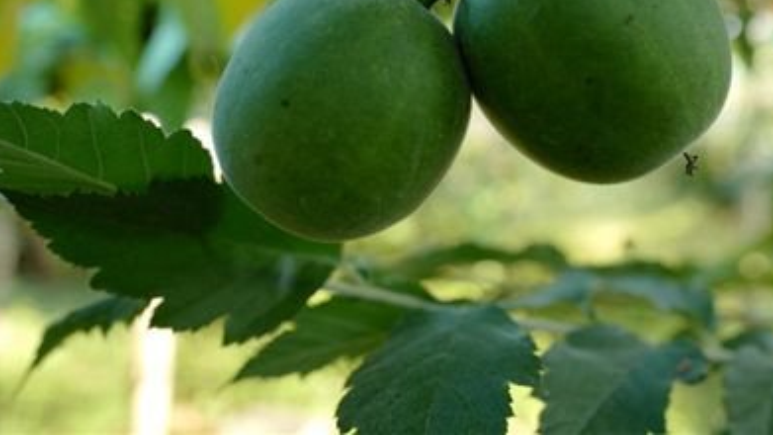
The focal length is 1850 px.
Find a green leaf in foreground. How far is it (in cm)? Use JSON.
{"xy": [184, 252], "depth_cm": 42.1}
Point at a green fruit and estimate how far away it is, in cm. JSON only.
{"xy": [594, 44], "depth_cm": 37.2}
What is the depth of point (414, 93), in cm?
37.3
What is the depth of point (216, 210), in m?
0.423
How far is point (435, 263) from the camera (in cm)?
55.1
